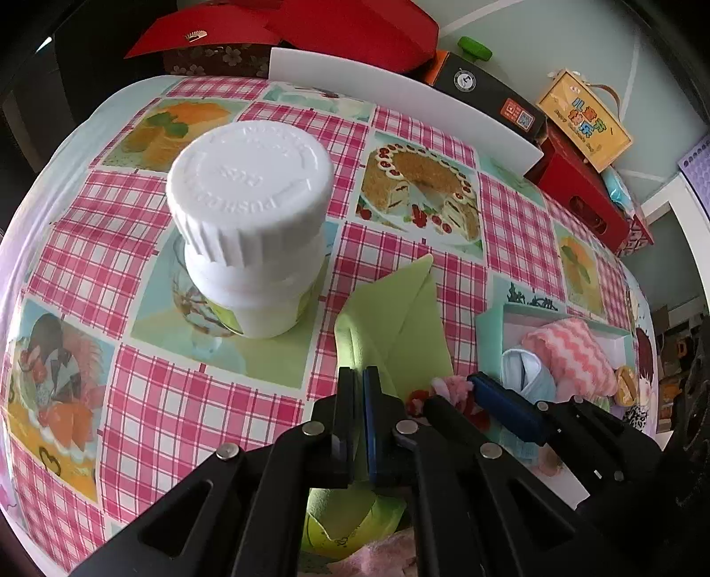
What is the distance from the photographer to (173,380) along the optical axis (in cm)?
12.4

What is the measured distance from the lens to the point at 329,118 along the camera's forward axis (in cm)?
21.6

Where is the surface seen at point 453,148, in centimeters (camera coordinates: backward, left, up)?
(-24.8, -10.9, 17.2)

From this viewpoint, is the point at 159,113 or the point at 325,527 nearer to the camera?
the point at 325,527

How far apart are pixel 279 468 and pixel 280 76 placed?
0.401m

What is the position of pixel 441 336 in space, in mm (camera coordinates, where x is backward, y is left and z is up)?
(-171, -57, -20)

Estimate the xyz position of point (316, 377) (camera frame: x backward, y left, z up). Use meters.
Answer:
(-0.147, 0.021, -0.040)

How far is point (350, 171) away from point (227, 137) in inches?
5.93

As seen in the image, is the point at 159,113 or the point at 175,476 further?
the point at 159,113

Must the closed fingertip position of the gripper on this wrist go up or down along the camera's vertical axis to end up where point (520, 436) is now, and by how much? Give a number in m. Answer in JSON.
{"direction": "down", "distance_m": 0.034}

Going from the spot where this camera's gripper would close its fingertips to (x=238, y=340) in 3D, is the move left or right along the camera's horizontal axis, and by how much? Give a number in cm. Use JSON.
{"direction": "left", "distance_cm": 6.4}

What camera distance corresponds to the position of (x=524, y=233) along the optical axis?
0.239 m

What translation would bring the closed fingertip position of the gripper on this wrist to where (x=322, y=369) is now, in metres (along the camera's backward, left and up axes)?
(-0.019, 0.017, -0.001)

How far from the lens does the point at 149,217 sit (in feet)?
0.479

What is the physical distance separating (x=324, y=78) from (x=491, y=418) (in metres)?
0.389

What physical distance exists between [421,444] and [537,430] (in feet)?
0.266

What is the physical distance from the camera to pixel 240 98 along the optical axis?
0.199 m

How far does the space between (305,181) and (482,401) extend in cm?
13.9

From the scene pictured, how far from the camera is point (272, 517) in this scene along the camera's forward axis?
0.044 meters

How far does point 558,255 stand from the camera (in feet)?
0.815

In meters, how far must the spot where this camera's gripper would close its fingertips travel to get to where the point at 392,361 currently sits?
0.036

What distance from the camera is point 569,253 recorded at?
0.259 meters

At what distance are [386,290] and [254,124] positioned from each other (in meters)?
0.121

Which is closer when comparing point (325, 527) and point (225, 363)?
point (325, 527)

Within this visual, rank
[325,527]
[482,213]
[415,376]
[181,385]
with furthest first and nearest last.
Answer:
[482,213]
[415,376]
[181,385]
[325,527]

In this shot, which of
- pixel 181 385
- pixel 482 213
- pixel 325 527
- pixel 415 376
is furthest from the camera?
pixel 482 213

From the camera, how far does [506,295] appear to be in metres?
0.203
